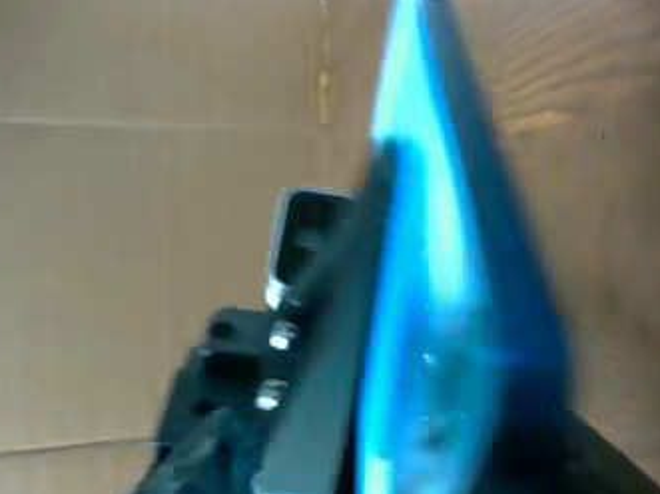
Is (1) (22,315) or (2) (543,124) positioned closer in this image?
(2) (543,124)

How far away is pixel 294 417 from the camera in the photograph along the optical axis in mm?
138

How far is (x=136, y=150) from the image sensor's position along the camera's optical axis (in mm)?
765

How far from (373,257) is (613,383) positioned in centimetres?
26.8

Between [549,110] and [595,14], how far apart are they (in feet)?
0.211

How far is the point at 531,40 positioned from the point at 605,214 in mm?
138

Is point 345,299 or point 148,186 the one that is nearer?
point 345,299

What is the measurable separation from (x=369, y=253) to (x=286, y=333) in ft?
0.128

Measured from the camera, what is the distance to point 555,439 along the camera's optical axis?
61 mm

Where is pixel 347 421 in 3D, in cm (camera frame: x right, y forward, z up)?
(0.4, 13.6, -3.6)

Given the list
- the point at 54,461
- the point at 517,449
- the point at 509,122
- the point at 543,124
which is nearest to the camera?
the point at 517,449

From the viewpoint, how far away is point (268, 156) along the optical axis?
2.662 feet

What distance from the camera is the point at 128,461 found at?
73.3 centimetres

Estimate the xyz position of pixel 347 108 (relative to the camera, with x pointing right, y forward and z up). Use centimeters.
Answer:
(2.3, 77.4, 16.7)

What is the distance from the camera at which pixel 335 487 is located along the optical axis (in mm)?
138

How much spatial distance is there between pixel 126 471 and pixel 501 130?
0.552m

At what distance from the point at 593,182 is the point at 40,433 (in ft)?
2.044

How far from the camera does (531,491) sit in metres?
0.070

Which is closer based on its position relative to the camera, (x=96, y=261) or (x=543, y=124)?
(x=543, y=124)

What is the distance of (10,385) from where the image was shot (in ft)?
2.322

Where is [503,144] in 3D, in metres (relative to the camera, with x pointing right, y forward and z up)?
(0.124, 0.454, 0.073)

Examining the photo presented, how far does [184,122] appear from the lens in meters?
0.785

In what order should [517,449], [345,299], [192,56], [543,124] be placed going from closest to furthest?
1. [517,449]
2. [345,299]
3. [543,124]
4. [192,56]
